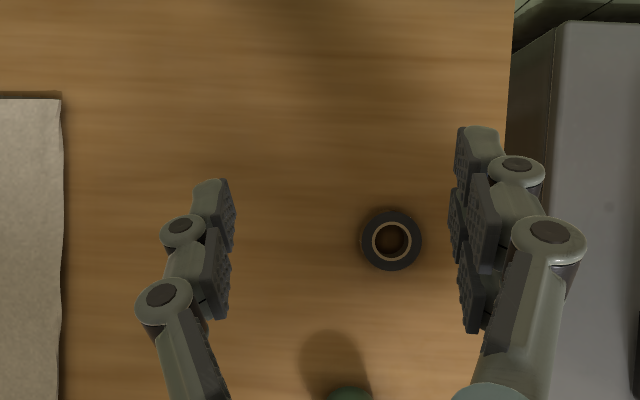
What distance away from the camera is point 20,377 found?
40.3 centimetres

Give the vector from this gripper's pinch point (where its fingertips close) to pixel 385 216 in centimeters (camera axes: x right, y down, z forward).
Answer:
(5.9, 1.9, 23.6)

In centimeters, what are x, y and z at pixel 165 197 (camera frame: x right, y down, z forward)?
(-16.6, -0.3, 40.0)

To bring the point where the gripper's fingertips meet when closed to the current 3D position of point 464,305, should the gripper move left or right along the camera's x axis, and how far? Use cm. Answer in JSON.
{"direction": "right", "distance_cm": 3.7}

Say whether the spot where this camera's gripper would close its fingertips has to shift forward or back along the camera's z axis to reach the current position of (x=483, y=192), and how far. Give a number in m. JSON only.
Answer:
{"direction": "back", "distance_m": 0.046}

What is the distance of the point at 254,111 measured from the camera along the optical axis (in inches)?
15.52

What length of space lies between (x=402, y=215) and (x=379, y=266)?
0.189ft

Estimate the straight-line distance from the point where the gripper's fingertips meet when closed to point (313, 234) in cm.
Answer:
26.0

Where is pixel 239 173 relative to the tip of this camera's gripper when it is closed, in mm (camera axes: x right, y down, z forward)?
(-94, -26, 253)

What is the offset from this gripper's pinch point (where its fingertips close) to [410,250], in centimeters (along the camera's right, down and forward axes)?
(8.5, 5.4, 23.8)

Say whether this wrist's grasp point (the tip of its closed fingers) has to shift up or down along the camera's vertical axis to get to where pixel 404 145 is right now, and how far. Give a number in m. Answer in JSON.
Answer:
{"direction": "up", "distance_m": 0.056}

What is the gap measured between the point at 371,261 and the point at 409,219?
0.191 ft

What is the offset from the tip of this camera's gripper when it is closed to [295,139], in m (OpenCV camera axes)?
(-0.034, -0.062, 0.250)

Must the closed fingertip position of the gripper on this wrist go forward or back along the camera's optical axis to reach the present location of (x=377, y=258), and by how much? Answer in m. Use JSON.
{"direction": "forward", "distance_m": 0.238}

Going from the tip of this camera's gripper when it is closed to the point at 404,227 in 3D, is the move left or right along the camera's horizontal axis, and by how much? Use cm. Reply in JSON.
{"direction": "right", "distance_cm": 7.9}

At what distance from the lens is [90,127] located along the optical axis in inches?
15.58

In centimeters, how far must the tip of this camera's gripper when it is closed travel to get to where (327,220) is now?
25.6

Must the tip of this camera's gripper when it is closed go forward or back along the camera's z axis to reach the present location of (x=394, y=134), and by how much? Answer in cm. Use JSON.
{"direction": "forward", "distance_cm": 25.0}

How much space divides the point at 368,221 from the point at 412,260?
60mm

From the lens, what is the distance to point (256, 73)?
39.2cm
